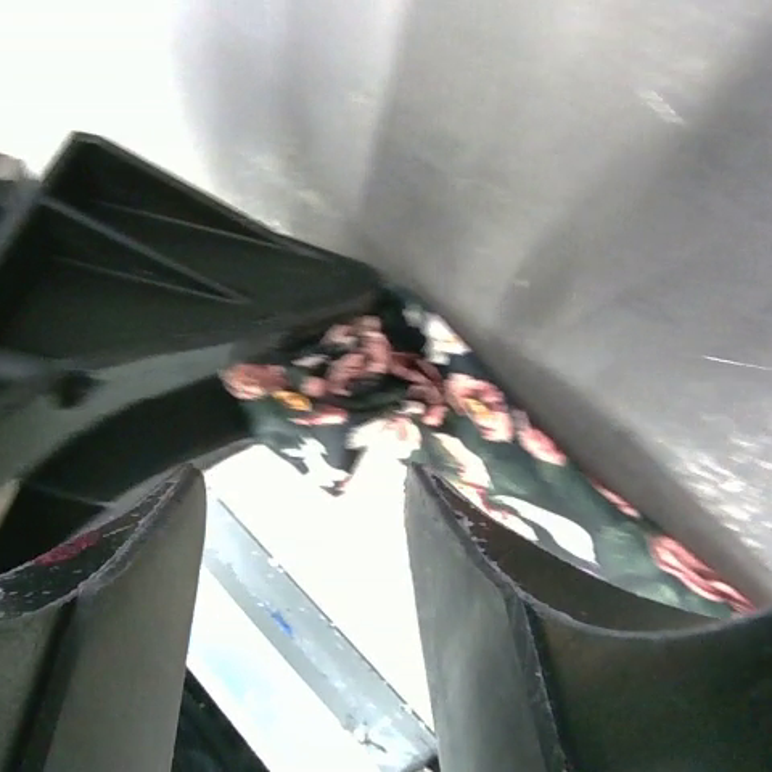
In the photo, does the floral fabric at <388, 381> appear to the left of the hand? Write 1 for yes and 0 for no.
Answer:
0
